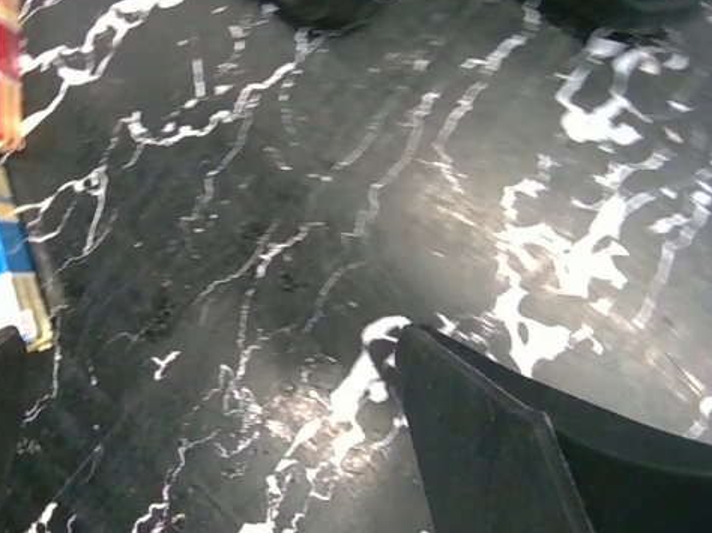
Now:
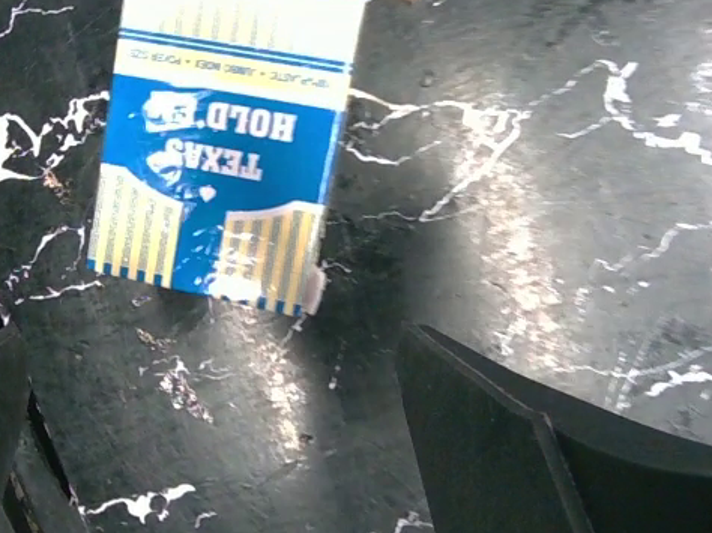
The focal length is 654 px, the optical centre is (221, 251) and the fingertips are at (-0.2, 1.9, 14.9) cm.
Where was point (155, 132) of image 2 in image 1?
out of view
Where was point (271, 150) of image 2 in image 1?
out of view
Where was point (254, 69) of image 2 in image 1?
out of view
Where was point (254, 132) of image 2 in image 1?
out of view
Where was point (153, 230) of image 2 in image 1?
out of view
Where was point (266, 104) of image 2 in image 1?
out of view
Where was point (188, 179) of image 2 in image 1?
out of view
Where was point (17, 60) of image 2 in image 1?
out of view
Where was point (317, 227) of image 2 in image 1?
[12, 285]
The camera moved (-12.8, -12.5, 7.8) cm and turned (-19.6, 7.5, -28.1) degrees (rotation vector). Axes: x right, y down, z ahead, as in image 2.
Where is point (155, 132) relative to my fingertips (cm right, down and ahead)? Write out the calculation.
Match in image 1: out of view, so can't triangulate
Depth by eye ≈ 18.3 cm
Right of the camera = (x - centre x) × depth / focal length = (155 - 221) × 18.3 / 654 = -1.8 cm
Down from the camera = (y - centre y) × depth / focal length = (132 - 251) × 18.3 / 654 = -3.3 cm
Offset = (right, down, depth) - fingertips = (-1.8, -3.3, 18.3) - (-0.2, 1.9, 14.9) = (-1.6, -5.2, 3.4) cm
Is that point where the fingertips would close? no
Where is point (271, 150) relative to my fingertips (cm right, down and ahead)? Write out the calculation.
Match in image 1: out of view, so can't triangulate
Depth by eye ≈ 17.8 cm
Right of the camera = (x - centre x) × depth / focal length = (271 - 221) × 17.8 / 654 = 1.4 cm
Down from the camera = (y - centre y) × depth / focal length = (150 - 251) × 17.8 / 654 = -2.7 cm
Offset = (right, down, depth) - fingertips = (1.4, -2.7, 17.8) - (-0.2, 1.9, 14.9) = (1.6, -4.6, 2.9) cm
Is that point where the fingertips would close? no
